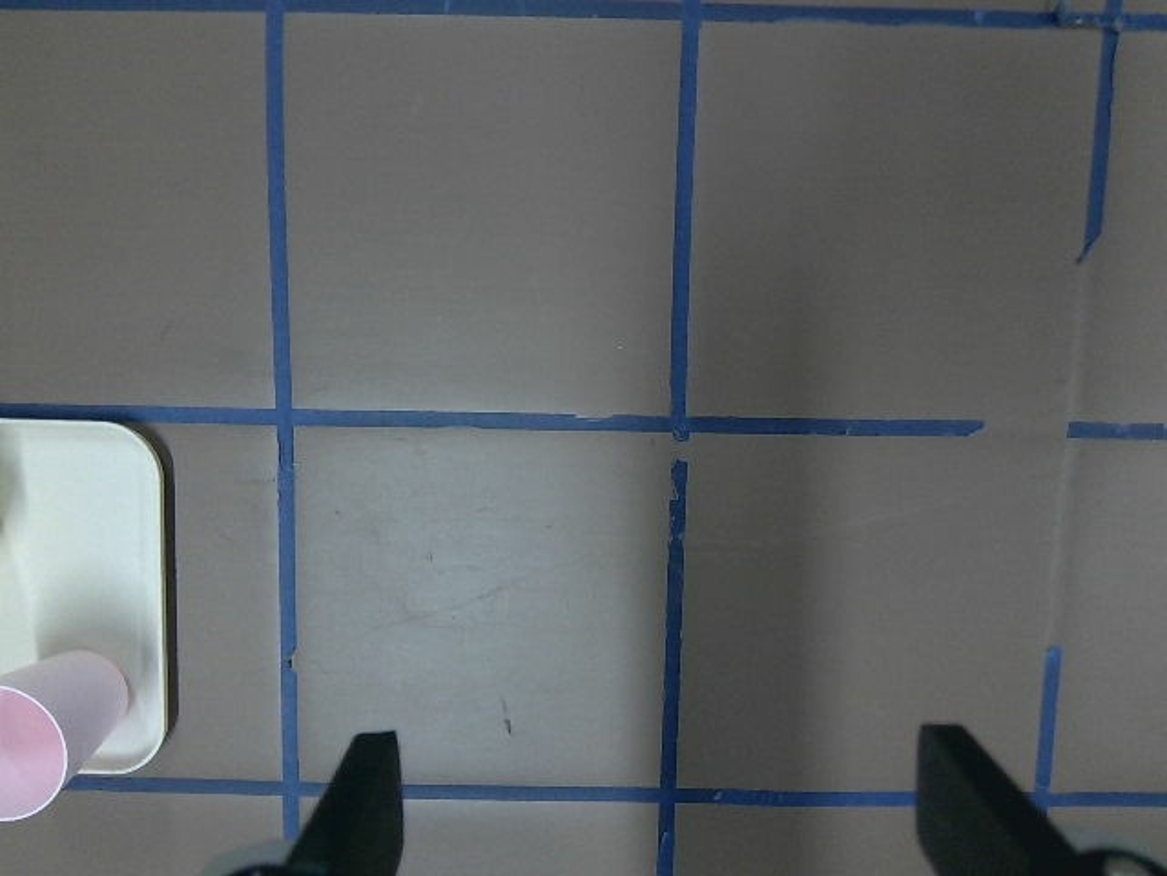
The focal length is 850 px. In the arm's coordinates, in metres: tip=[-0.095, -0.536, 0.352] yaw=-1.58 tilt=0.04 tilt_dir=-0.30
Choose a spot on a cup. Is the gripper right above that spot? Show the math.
Cup: at (66, 701)
Spot straight below the gripper: (607, 490)
Offset right in the image: about -0.304 m
Offset up in the image: about -0.103 m
Image right, in the arm's axes = (cos(yaw), sin(yaw)) = (cos(-1.58), sin(-1.58)) = (-0.009, -1.000)
Image up, in the arm's axes = (-sin(yaw), cos(yaw)) = (1.000, -0.009)
Move = offset right * image right + offset up * image up = -0.304 * (-0.009, -1.000) + (-0.103) * (1.000, -0.009) = (-0.100, 0.305) m
New position = tip + move = (-0.095, -0.536) + (-0.100, 0.305) = (-0.195, -0.231) m
Length of the move = sqrt((-0.100)^2 + 0.305^2) = 0.321 m
Lined up (within 0.02 m)? 0.321 >= 0.02, so no
